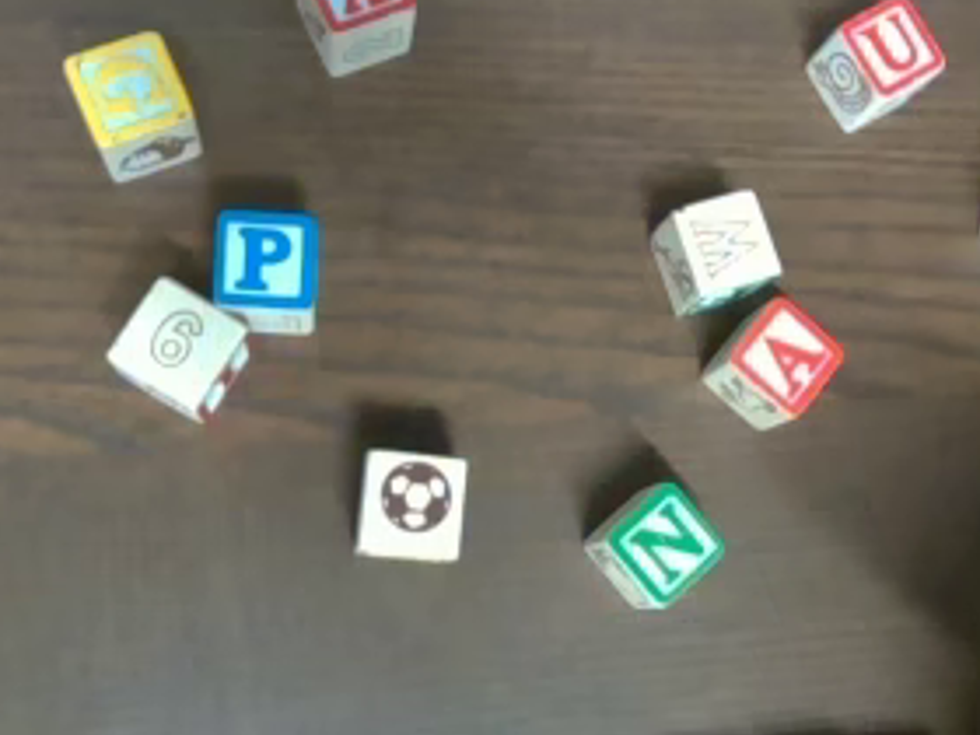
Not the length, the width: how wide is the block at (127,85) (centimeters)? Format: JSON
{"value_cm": 3.0}
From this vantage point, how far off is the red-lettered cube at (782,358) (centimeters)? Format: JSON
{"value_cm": 36.7}
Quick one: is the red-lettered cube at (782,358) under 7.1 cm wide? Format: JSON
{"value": true}
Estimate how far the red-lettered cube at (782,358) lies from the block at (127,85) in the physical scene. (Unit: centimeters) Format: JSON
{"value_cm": 21.8}
